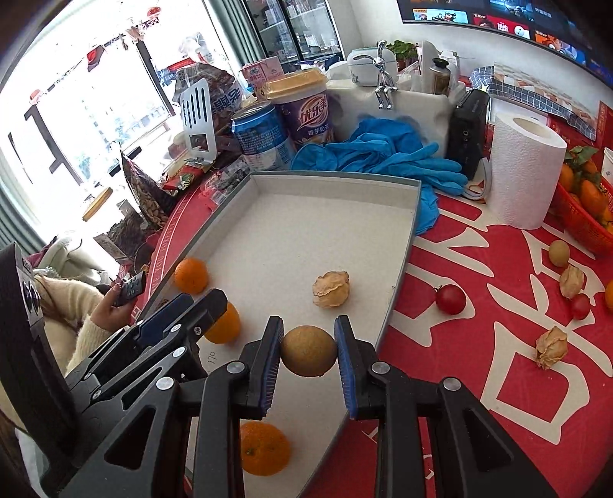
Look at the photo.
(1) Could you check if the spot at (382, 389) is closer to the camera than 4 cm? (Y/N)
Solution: N
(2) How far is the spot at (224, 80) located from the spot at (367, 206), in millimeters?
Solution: 343 mm
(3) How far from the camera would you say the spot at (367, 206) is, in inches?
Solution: 9.1 in
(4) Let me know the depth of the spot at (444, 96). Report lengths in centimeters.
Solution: 17.2 cm
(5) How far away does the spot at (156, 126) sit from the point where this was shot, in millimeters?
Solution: 2169 mm
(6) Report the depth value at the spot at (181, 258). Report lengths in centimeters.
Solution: 22.4 cm
